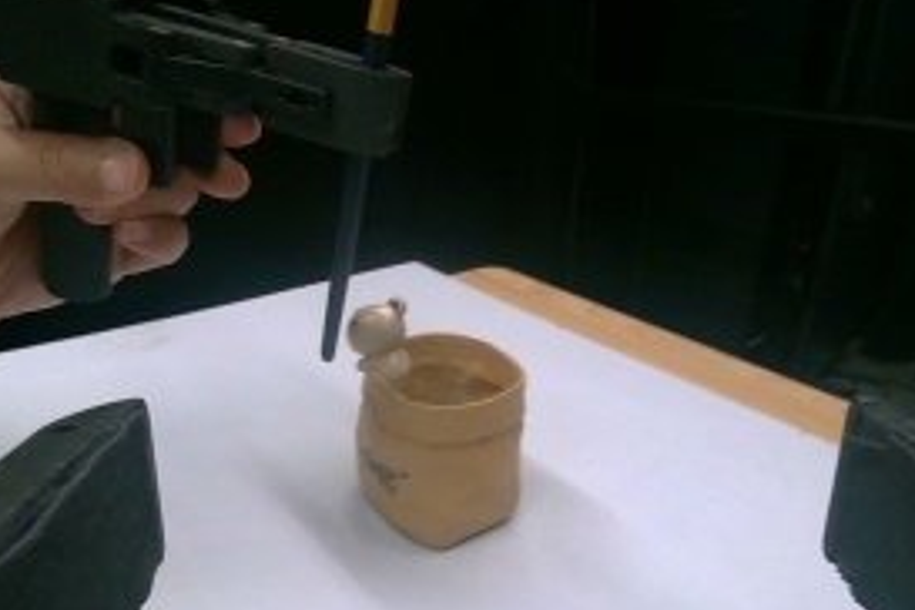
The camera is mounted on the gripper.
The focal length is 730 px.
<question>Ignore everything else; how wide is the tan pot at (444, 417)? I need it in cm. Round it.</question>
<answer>Approximately 8cm.</answer>
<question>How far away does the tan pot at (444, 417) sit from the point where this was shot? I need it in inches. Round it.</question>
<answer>Somewhere near 12in.</answer>
